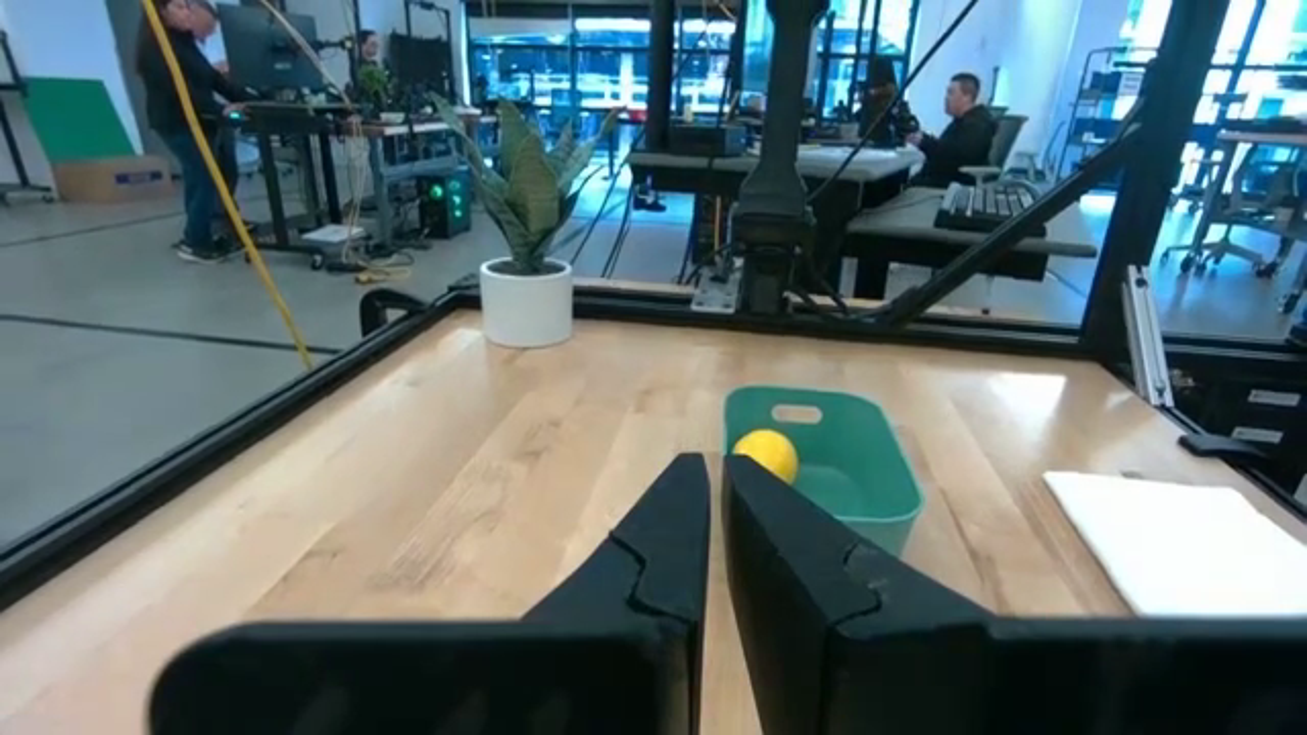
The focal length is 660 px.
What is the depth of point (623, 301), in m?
0.781
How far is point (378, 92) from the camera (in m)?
3.871
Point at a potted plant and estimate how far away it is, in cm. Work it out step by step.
Position in the image: (527, 192)
Endpoints: (504, 346), (524, 120)
Span in pixels = √((524 - 504)² + (346 - 120)²) = 227 px
Real span ≈ 21.9 cm
Depth = focal length × real span / span in pixels = 660 × 21.9 / 227 = 63.7 cm
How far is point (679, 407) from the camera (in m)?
0.557
